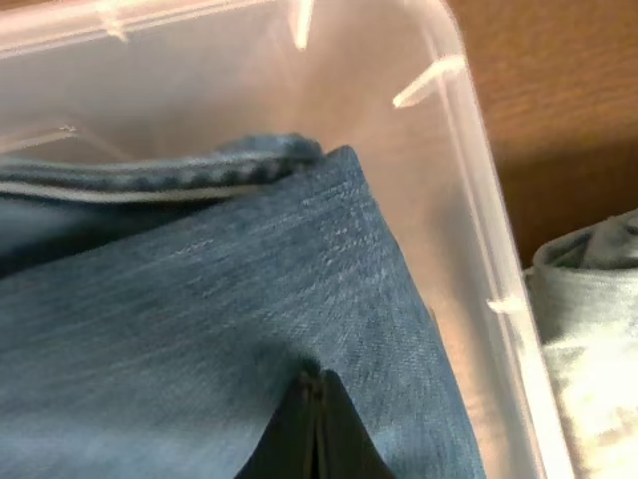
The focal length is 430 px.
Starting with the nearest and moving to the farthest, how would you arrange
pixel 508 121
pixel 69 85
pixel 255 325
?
pixel 255 325, pixel 69 85, pixel 508 121

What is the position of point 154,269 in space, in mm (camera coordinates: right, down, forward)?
(-47, 9, 123)

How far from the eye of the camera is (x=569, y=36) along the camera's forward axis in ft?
0.825

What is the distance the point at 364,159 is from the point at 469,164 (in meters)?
0.061

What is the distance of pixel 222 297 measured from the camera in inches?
4.79

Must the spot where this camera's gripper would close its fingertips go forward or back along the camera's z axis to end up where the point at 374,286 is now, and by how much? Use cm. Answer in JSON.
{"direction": "forward", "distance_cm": 2.3}

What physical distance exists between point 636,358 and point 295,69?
0.733ft

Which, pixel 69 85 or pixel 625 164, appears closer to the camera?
pixel 69 85

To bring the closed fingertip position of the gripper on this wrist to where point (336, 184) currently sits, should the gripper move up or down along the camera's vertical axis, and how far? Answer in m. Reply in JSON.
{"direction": "up", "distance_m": 0.049}

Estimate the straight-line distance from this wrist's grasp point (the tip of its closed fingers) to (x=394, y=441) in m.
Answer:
0.039

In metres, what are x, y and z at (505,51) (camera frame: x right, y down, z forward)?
(0.107, -0.108, 0.246)

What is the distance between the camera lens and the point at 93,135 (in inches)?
8.61

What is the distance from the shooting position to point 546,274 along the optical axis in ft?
0.649

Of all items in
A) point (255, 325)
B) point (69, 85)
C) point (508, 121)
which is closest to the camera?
point (255, 325)

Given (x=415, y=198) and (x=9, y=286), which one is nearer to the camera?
(x=9, y=286)

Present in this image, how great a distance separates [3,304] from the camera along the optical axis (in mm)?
128

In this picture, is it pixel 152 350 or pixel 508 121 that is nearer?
pixel 152 350

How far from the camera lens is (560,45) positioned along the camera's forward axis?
0.251m

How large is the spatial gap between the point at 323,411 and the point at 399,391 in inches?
2.07

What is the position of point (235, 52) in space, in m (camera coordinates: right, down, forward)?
(-0.044, -0.099, 0.228)

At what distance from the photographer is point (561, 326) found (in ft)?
0.652

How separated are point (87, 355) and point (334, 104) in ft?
0.561

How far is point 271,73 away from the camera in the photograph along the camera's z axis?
0.756ft

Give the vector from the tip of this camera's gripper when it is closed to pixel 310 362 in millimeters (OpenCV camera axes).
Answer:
(-2, 0, 25)

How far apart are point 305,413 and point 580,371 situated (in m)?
0.185

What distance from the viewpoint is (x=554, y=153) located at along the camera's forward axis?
0.249m

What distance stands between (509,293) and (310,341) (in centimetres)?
16.7
